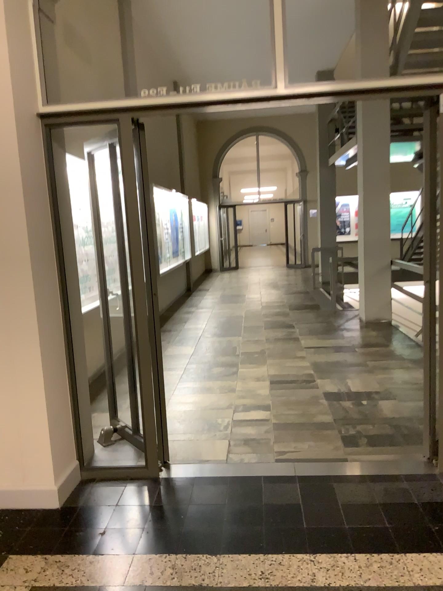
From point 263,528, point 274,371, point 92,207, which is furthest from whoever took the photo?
point 274,371

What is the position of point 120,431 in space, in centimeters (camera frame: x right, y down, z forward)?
(-72, 102, 352)

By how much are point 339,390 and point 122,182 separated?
2.61 m

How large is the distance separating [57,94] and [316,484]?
103 inches

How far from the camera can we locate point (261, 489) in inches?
108

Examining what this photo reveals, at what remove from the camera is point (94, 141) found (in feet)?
11.4

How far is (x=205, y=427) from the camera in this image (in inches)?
144

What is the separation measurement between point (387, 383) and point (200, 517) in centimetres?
241

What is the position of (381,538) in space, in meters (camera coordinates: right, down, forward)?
(0.74, 1.15, 2.28)

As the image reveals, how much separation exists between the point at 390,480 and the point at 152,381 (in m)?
1.49

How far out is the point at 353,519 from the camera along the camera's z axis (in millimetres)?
2420

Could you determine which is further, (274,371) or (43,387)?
(274,371)

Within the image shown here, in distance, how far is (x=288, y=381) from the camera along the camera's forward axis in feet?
14.9

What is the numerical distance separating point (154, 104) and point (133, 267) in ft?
3.00

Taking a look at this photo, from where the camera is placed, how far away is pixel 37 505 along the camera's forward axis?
2668mm

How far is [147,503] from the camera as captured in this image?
2.65 metres

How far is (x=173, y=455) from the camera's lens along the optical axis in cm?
322

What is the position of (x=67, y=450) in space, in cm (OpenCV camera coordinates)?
(-89, 93, 284)

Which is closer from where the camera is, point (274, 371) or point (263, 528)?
point (263, 528)

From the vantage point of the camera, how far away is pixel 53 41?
2717 millimetres

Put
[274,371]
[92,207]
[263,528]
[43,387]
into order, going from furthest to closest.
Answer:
[274,371] > [92,207] > [43,387] > [263,528]

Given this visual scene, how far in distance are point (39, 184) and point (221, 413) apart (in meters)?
2.23
